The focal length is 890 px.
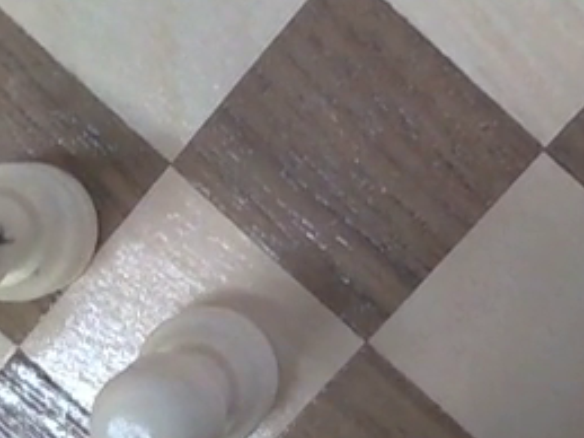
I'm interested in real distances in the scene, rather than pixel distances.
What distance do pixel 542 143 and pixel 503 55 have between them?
0.034 feet

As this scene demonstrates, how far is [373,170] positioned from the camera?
10.0 centimetres

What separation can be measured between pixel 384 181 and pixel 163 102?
27mm

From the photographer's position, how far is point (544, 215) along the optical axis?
9.7 centimetres

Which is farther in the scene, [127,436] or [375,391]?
[375,391]

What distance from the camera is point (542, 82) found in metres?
0.096

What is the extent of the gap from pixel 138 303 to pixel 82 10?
34 millimetres

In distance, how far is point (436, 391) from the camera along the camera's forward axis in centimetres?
10.0

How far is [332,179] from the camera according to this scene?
0.101 meters

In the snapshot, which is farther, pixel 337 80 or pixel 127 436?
pixel 337 80

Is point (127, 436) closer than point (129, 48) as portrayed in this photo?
Yes

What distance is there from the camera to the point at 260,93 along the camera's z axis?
0.333 feet

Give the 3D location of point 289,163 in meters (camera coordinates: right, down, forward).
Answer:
(0.000, -0.006, 0.101)

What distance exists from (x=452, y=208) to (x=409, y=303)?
0.012 meters

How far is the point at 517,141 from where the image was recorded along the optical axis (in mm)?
97

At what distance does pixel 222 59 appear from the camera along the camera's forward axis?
0.102 m

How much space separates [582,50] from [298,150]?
33mm

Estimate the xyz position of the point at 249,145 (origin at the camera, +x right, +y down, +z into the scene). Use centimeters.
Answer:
(-0.5, -0.8, 10.2)

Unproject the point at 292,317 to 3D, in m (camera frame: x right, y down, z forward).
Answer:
(0.000, 0.011, 0.102)

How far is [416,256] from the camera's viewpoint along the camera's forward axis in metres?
0.099
